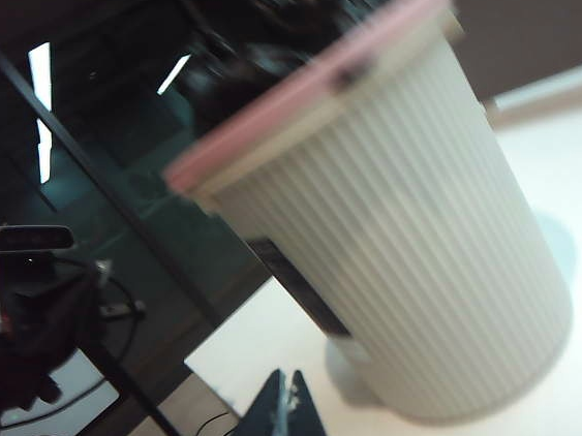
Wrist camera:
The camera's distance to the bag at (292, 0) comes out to 0.336 m.
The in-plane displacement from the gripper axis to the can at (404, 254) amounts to 0.056 m right and 0.114 m down.
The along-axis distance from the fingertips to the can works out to 0.178 m.
